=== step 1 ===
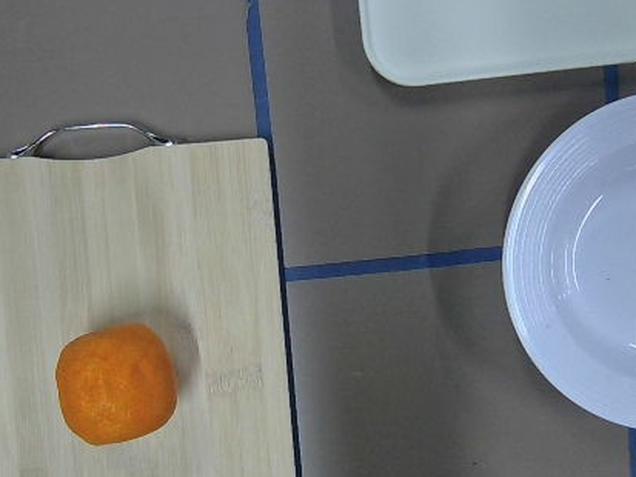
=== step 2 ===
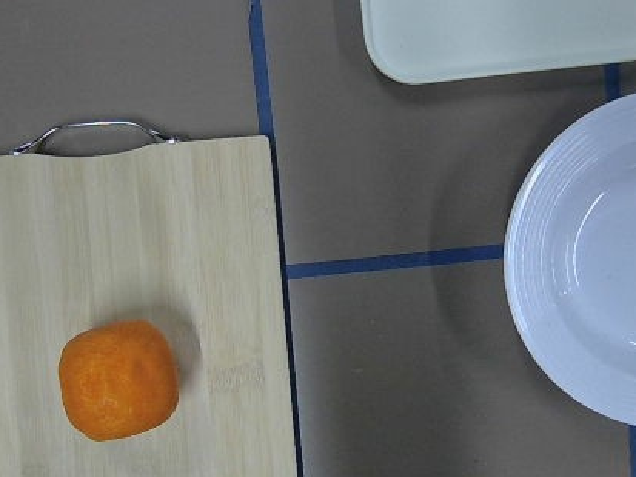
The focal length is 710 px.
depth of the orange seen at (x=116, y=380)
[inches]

16.7 inches.

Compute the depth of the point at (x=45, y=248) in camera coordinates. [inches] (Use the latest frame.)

18.5 inches.

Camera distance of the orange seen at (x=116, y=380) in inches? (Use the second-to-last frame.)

16.7 inches.

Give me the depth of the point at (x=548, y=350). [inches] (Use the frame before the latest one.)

18.5 inches.

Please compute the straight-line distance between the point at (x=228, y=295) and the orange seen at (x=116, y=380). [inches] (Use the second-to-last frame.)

3.7 inches.

